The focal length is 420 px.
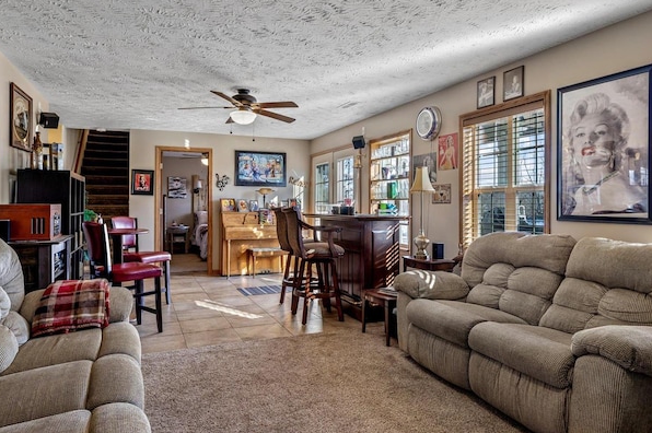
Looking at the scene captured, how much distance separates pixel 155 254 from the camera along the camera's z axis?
182 inches

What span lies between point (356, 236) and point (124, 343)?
2674mm

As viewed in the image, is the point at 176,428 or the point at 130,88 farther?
the point at 130,88

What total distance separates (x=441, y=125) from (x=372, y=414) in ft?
10.3

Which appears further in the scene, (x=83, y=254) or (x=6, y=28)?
(x=83, y=254)

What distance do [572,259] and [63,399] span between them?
284cm

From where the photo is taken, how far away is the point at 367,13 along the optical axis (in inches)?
106

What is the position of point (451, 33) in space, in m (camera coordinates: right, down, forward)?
(0.90, -1.31, 2.98)

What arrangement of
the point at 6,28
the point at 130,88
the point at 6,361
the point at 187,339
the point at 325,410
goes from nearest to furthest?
1. the point at 6,361
2. the point at 325,410
3. the point at 6,28
4. the point at 187,339
5. the point at 130,88

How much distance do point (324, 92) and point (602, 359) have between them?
12.0 ft

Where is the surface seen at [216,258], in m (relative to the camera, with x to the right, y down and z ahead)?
(-1.93, 0.74, 7.32)

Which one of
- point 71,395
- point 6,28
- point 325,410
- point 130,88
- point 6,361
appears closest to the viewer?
point 71,395

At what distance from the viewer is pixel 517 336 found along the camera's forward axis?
2314 mm

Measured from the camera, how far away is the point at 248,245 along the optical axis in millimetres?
7165

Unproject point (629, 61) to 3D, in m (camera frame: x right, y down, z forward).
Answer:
(1.98, -1.01, 2.73)

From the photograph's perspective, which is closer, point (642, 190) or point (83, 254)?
point (642, 190)

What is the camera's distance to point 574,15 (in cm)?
268

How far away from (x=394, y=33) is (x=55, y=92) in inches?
151

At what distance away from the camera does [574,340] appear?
2.00 meters

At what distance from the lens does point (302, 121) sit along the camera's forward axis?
626cm

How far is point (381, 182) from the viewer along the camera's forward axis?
5731 mm

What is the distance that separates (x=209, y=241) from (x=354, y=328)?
13.4 ft

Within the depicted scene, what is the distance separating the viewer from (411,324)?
316 centimetres
